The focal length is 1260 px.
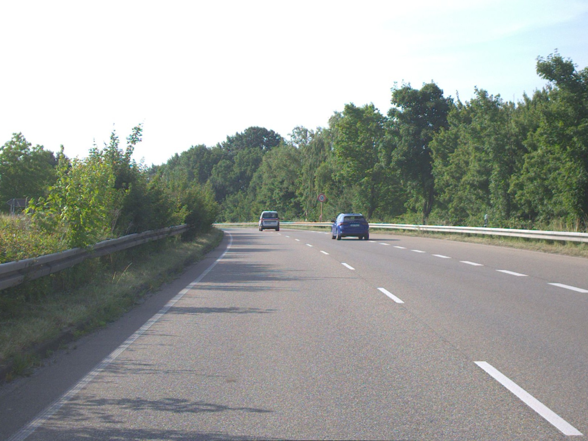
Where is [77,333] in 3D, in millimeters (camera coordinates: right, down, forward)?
(-2470, 1277, 14380)

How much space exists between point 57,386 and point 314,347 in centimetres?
373

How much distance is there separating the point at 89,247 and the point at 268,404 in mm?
9995

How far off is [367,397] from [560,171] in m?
45.6

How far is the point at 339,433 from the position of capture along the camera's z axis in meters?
8.76

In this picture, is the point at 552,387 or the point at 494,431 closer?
the point at 494,431

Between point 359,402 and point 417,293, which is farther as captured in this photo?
point 417,293

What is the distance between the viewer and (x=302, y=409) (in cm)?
988

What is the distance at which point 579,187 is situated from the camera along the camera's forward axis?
163 ft

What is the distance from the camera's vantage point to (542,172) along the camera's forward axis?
60.5m

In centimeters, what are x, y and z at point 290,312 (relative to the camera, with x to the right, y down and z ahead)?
(-5, 139, 1910)

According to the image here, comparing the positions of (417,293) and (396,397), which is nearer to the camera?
(396,397)

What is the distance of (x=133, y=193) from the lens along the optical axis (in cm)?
2869

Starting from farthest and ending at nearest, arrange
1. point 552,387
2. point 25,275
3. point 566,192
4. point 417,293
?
1. point 566,192
2. point 417,293
3. point 25,275
4. point 552,387

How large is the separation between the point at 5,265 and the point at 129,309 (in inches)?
147

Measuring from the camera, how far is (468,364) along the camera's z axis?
41.1ft

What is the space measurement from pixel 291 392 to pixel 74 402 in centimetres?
182

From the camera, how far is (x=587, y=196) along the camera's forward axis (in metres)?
49.3

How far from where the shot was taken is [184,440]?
338 inches

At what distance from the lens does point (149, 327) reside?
1668cm

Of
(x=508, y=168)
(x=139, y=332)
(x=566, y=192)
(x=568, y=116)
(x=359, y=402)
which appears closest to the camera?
(x=359, y=402)

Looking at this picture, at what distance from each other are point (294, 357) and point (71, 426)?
4.30 metres

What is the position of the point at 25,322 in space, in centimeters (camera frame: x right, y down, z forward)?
(-319, 120, 1498)
